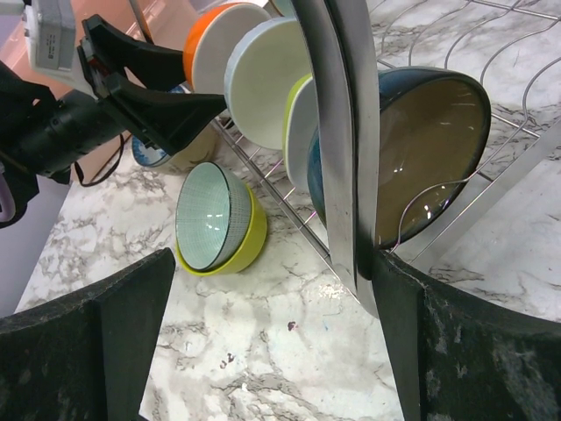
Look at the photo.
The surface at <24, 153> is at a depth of 12.5 inches.
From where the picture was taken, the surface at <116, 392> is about 3.9 inches away.
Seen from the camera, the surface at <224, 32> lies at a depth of 13.2 inches.
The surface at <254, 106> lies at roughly 11.7 inches from the camera.
